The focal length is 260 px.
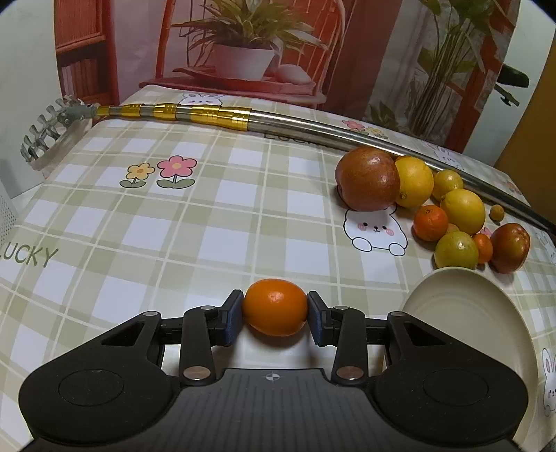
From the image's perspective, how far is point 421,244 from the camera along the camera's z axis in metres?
0.237

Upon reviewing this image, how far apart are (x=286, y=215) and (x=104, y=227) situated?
0.163m

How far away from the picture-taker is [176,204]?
0.217 m

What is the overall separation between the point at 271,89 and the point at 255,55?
0.097 meters

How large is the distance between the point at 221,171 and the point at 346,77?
487 millimetres

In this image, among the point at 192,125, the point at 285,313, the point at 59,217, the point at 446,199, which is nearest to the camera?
the point at 285,313

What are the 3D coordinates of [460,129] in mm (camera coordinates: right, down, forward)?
(578, -323, 596)

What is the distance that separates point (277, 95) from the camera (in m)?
0.576

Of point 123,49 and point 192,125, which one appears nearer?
point 192,125

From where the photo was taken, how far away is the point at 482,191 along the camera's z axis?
0.322m

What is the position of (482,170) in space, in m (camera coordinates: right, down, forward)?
(0.473, -0.142, 0.430)

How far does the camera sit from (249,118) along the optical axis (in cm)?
30.4

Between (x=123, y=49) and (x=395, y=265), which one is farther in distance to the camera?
(x=123, y=49)

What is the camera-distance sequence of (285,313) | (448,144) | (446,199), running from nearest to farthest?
(285,313)
(446,199)
(448,144)

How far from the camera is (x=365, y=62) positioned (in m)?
0.500

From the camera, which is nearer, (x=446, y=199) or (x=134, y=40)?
(x=446, y=199)

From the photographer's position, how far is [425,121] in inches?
23.73

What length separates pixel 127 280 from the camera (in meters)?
0.164

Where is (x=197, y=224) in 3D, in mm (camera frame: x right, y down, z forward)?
(-62, -7, 207)

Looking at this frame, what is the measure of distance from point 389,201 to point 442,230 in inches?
2.66

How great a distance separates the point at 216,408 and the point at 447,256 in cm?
23.3

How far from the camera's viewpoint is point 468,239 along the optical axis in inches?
7.80

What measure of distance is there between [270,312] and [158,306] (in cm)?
8.1
